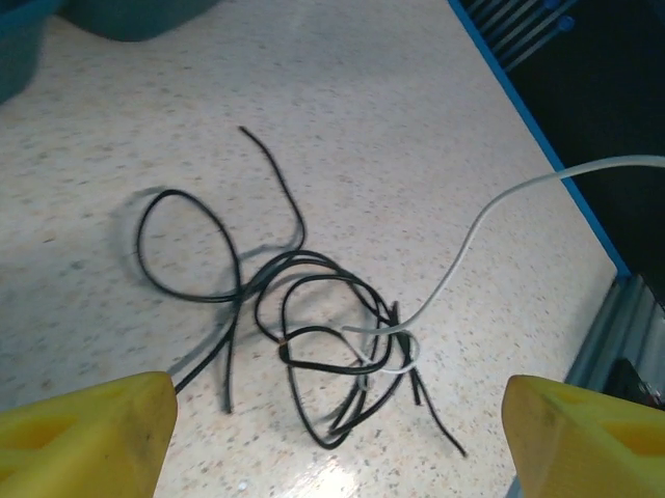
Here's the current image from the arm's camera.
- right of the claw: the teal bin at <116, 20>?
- no
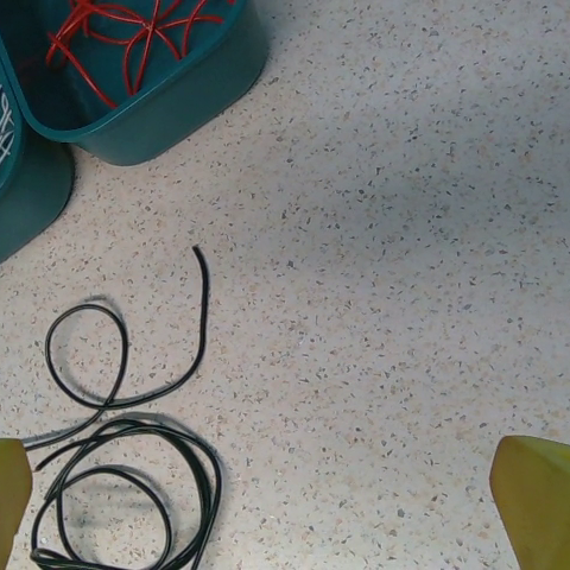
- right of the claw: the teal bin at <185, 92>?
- no
